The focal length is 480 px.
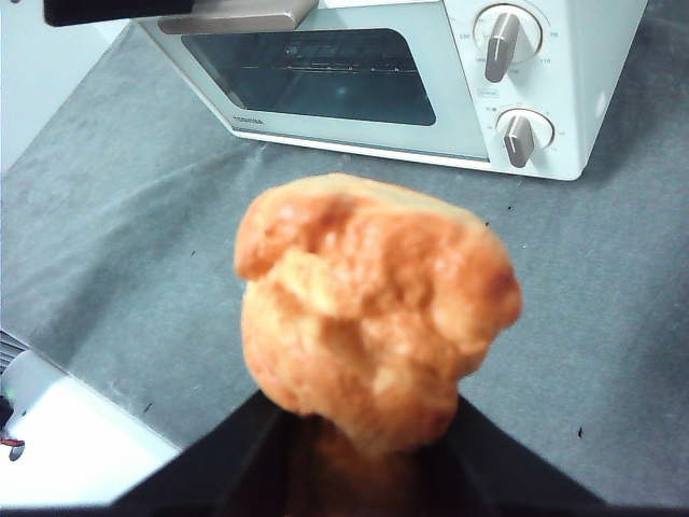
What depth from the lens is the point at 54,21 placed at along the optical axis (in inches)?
12.36

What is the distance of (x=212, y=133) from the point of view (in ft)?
1.991

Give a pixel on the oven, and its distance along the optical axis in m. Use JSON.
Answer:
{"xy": [430, 66], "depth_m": 0.311}

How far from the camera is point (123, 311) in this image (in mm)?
511

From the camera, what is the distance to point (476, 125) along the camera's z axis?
1.119 ft

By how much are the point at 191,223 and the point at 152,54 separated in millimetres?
413

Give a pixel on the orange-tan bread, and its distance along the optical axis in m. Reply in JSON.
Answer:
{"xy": [371, 306], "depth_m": 0.078}

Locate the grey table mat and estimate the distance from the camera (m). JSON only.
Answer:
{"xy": [129, 214], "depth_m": 0.593}

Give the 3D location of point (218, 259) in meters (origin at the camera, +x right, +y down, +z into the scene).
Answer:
(-0.137, 0.002, 0.492)

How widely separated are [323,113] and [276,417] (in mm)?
371

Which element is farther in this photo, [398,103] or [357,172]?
[357,172]

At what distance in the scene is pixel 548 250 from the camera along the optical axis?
13.96 inches

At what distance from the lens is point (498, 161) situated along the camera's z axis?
14.15 inches

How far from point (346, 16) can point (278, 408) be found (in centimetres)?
27.7

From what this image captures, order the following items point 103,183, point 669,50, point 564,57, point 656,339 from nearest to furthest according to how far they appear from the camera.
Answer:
point 564,57 < point 656,339 < point 669,50 < point 103,183

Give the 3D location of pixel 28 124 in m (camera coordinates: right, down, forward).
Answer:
(-0.552, -0.226, 0.827)

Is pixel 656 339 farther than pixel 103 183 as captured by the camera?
No

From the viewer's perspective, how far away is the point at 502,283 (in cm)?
7.8

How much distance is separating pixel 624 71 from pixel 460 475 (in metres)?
0.429

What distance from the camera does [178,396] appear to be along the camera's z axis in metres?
0.427
